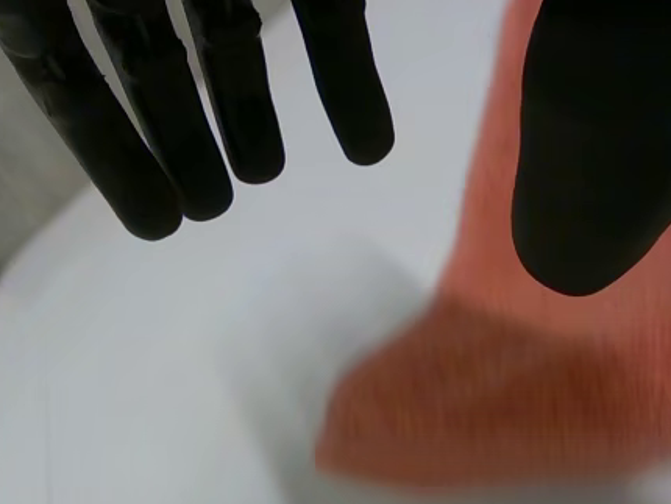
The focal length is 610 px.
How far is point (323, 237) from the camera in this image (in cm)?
30.4

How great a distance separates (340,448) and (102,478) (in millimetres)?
132

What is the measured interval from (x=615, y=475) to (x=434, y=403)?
0.197 feet

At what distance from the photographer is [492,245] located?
0.789ft

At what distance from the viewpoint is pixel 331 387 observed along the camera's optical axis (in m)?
0.23

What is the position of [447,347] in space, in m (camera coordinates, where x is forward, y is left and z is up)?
(0.218, -0.039, -0.034)

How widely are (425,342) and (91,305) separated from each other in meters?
0.27

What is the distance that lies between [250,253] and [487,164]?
0.437 feet

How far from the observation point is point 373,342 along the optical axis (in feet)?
0.78

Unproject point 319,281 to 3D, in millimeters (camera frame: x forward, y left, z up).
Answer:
(282, 8, -14)

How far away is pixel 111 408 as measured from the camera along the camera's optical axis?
1.018ft

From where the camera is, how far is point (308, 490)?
208mm

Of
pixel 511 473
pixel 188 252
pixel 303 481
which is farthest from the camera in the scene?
pixel 188 252

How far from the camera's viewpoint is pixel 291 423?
23.3cm

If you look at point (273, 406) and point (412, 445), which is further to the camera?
point (273, 406)

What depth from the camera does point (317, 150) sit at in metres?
0.37

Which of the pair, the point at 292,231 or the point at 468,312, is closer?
the point at 468,312

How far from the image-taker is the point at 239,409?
0.26 metres

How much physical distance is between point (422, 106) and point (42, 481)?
280mm

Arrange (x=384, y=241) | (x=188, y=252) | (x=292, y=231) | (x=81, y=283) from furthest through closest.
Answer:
(x=81, y=283)
(x=188, y=252)
(x=292, y=231)
(x=384, y=241)

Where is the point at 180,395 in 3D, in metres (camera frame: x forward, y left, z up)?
(0.284, 0.073, -0.067)

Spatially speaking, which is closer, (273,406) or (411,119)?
(273,406)
